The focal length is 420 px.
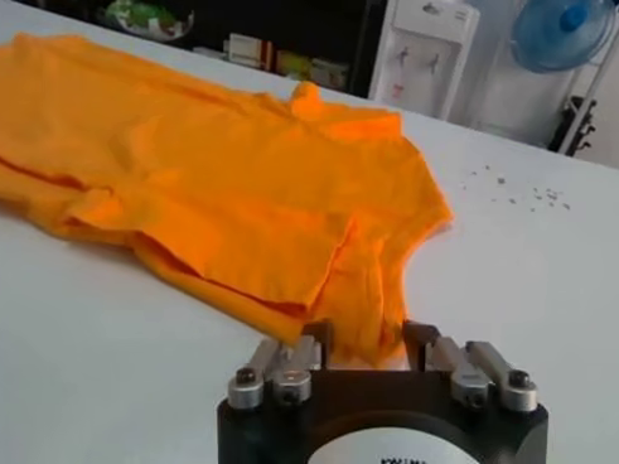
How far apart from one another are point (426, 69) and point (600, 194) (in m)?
1.075

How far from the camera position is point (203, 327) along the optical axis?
0.740ft

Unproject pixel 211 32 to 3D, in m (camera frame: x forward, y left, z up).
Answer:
(1.896, 0.430, 0.883)

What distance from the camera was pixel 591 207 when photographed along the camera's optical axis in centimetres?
41.3

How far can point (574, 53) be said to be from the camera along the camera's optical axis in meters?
1.165

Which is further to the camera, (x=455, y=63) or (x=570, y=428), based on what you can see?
(x=455, y=63)

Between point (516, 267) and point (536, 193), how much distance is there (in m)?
0.156

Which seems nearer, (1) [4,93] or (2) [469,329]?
(2) [469,329]

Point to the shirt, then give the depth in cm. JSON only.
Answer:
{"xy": [357, 272], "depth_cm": 27.4}

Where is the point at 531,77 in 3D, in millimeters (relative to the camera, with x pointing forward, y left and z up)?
(1574, -878, 611)

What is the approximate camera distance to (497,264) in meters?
0.308

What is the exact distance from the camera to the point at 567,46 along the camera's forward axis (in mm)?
1145

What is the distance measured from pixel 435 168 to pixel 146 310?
319 mm

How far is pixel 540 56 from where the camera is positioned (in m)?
1.223

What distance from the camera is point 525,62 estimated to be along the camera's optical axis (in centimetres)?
132.2

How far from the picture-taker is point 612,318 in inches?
10.68

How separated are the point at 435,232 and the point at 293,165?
0.145 metres
